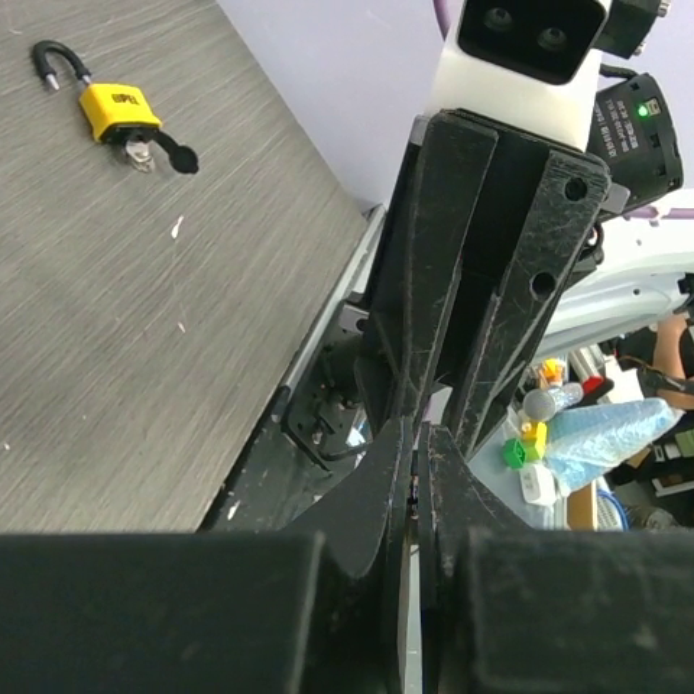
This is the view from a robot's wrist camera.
Lateral shift needed to align the end effector with the padlock at pixel <117, 112>?
(A) right by 0.221 meters
(B) left by 0.221 meters
Answer: (B) left by 0.221 meters
Along the gripper's pointing direction, how far is the fingertip plane from the padlock at pixel <117, 112>?
(A) 0.348 meters
(B) 2.028 meters
(C) 1.127 meters
(D) 0.626 meters
Answer: (A) 0.348 meters
